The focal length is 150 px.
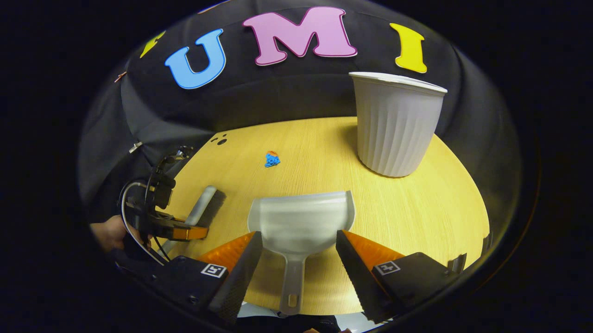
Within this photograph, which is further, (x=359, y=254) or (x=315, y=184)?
(x=315, y=184)

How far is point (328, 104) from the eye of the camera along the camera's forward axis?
53.9 centimetres

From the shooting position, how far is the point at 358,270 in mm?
76

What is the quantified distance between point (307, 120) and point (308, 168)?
13.23 inches

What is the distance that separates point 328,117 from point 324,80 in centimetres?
19.3

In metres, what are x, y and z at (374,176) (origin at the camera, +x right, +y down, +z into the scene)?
(0.180, 0.018, 0.313)

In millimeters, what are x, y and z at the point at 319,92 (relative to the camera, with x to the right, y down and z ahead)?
(85, -341, 493)

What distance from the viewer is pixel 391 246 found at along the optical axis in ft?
0.603

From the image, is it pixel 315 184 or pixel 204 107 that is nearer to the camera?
pixel 315 184

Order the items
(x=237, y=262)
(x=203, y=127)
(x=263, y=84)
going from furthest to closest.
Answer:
(x=203, y=127)
(x=263, y=84)
(x=237, y=262)

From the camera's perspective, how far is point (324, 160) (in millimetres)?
391

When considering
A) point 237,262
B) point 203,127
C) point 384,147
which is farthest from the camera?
point 203,127

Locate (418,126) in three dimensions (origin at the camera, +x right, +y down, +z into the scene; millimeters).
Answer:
(213, -87, 185)

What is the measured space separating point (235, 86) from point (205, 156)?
1.157 feet

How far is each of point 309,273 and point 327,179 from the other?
0.759 feet

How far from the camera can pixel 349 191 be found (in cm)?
27.4

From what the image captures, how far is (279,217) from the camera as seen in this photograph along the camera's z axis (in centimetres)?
27.5

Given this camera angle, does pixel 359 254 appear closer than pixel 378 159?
Yes

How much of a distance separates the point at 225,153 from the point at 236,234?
37.8cm

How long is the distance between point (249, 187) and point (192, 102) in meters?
0.589

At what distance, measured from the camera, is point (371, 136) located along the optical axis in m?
0.266

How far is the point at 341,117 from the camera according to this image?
1.926ft

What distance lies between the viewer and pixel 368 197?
277 millimetres
